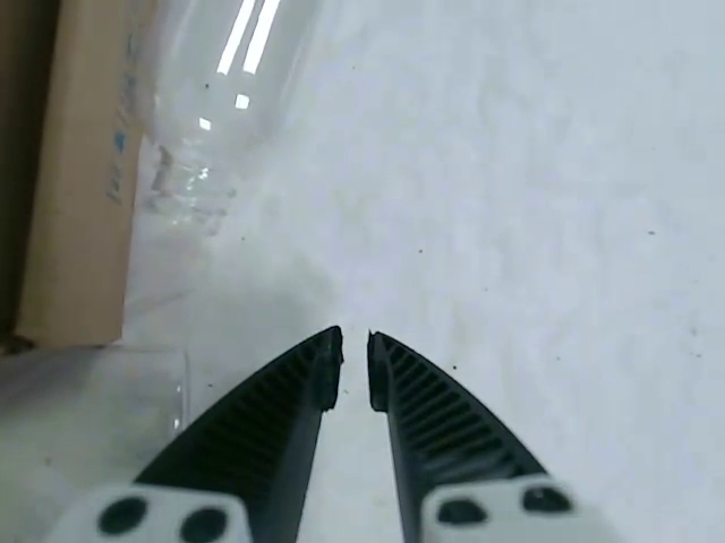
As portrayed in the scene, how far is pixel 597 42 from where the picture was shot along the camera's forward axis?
23.7 centimetres

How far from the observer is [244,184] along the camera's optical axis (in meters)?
0.18

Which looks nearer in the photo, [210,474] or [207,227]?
[210,474]

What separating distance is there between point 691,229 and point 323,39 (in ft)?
0.61

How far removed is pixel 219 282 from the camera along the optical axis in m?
0.18

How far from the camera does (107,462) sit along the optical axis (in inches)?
6.16

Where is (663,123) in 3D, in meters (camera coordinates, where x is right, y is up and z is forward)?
(0.136, 0.069, 0.240)

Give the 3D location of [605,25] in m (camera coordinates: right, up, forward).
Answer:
(0.109, 0.116, 0.240)

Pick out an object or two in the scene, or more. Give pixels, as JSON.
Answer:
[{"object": "open bottle", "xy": [210, 102]}]

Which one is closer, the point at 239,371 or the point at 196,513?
the point at 196,513

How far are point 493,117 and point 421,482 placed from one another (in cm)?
17.3

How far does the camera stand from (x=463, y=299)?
20.7 centimetres

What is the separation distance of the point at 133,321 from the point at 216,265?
0.03 meters

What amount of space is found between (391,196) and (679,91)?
156 mm

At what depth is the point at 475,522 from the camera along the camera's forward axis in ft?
0.25

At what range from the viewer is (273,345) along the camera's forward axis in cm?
18.2

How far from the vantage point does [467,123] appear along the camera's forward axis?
8.44 inches

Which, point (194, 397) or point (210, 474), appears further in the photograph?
point (194, 397)
